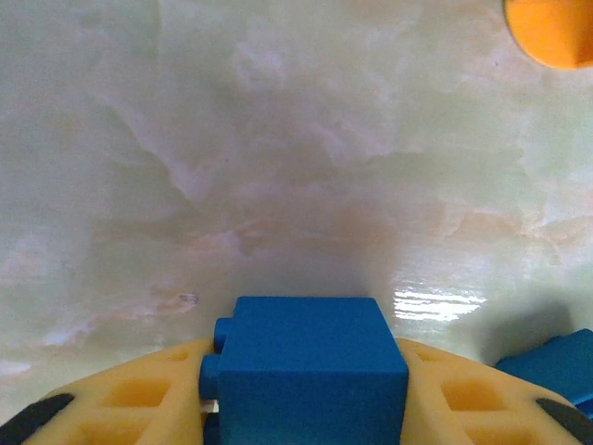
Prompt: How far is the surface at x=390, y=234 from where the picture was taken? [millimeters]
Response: 99

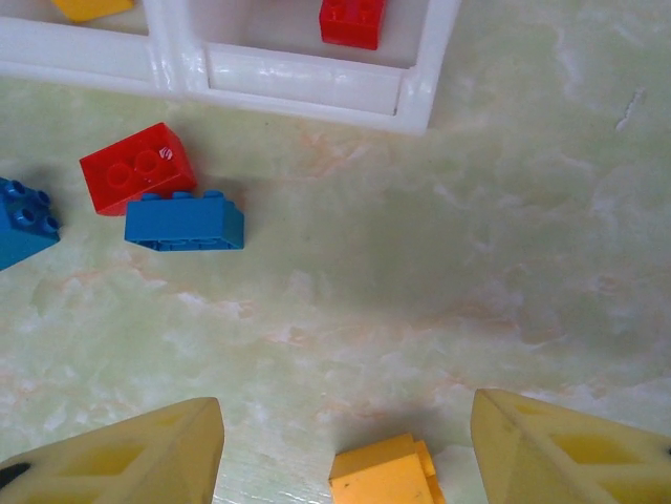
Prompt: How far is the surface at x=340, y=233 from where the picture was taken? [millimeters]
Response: 214

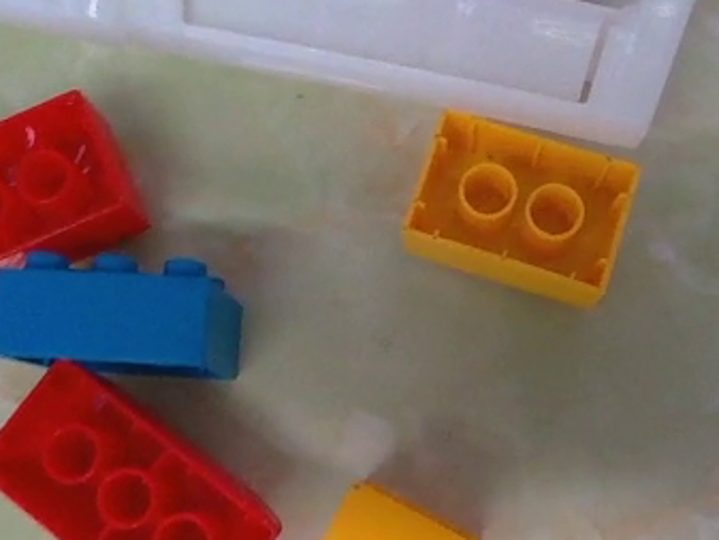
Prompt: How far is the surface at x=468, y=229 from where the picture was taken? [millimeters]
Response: 196

